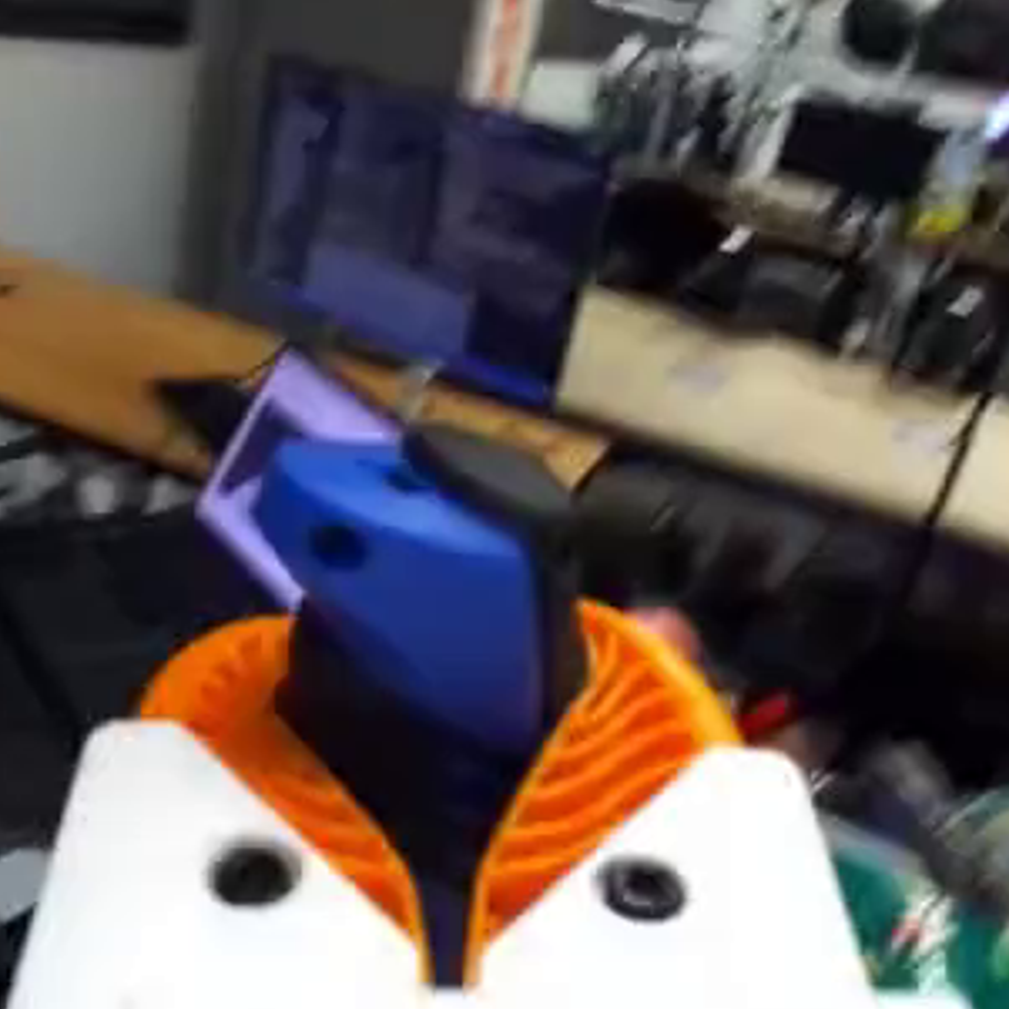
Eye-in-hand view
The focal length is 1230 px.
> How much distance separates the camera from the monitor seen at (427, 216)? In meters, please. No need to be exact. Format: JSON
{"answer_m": 1.67}
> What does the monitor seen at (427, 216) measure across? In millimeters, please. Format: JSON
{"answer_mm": 349}
